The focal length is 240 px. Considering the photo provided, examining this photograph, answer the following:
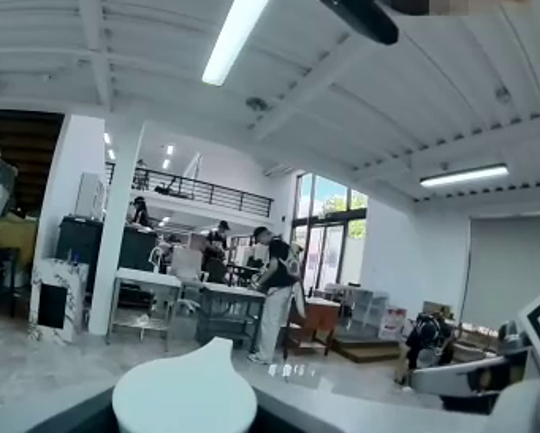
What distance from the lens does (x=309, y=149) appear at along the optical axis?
382.4 cm

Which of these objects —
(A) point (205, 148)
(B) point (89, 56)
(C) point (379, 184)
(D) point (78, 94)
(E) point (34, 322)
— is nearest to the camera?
(E) point (34, 322)

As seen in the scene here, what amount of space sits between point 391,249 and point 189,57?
5.080m

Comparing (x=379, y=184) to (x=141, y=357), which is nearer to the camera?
(x=141, y=357)

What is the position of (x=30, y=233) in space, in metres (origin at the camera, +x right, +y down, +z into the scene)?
(-2.678, 0.099, 1.832)

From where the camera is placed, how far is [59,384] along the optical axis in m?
0.948

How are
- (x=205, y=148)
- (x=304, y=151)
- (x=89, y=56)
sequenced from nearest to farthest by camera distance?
(x=89, y=56) → (x=304, y=151) → (x=205, y=148)

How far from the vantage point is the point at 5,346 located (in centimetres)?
98.3

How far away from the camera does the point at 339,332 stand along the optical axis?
4.063 metres

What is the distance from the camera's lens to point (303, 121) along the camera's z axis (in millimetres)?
3109

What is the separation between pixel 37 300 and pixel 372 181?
5173mm

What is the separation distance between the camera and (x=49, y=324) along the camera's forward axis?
56.05 inches

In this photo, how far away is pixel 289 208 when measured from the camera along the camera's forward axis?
6084 millimetres

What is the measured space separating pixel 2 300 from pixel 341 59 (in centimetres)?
463.7

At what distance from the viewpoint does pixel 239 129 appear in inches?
128.19

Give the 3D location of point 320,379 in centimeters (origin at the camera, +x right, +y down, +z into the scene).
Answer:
(68.2, 176.0, 242.3)

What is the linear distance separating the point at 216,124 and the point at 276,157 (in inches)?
37.72

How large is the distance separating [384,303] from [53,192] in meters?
5.971

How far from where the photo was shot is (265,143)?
11.297ft

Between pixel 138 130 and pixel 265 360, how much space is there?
10.295 ft

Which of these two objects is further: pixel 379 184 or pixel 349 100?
pixel 379 184

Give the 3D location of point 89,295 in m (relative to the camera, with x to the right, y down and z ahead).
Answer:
(-2.162, 0.951, 2.241)

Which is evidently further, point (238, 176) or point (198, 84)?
point (238, 176)
